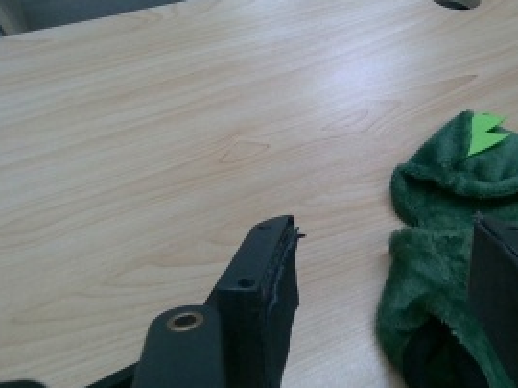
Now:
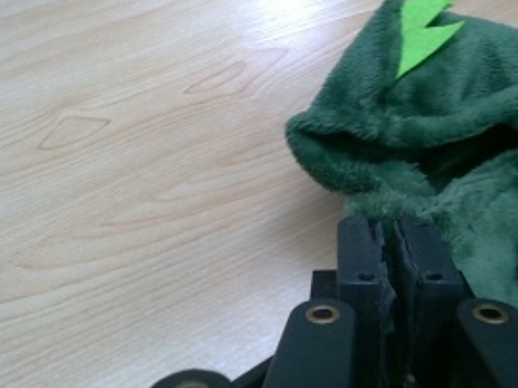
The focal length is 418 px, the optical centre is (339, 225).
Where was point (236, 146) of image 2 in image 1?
[362, 171]
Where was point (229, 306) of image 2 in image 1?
[358, 285]
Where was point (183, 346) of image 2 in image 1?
[324, 310]
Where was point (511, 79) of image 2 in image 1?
moved
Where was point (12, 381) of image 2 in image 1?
hidden
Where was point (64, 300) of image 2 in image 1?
hidden
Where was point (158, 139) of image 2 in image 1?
[304, 161]
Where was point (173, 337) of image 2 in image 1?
[317, 302]
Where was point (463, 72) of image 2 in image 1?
moved
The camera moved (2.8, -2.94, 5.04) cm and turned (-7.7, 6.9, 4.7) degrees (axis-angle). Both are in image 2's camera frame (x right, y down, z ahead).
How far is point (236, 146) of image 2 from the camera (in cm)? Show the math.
In image 1: (362, 171)
Lens distortion: small
Without the rotation = (362, 171) rotated by (7.7, -6.9, -4.7) degrees = (305, 113)
Disparity in x = 305 − 236 = 69 px
Pixels from centre = 305 − 339 = -34 px
Depth = (focal length × move right − pixels from centre × move ahead) / disparity = (418 × 2.8 − (-34) × 5.04) / 69 = (1170.4 − (-171.36)) / 69 = 1341.76 / 69 = 19.4 cm
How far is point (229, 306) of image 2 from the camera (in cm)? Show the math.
In image 1: (358, 285)
Lens distortion: small
Without the rotation = (358, 285) rotated by (7.7, -6.9, -4.7) degrees = (310, 229)
Disparity in x = 310 − 229 = 81 px
Pixels from centre = 310 − 339 = -29 px
Depth = (focal length × move right − pixels from centre × move ahead) / disparity = (418 × 2.8 − (-29) × 5.04) / 81 = (1170.4 − (-146.16)) / 81 = 1316.56 / 81 = 16.3 cm
